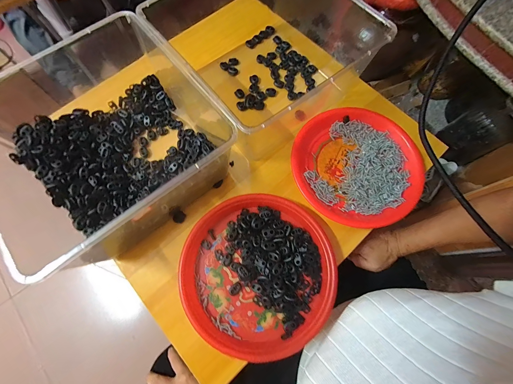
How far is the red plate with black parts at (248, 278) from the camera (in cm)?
37.6
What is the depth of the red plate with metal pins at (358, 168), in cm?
43.2
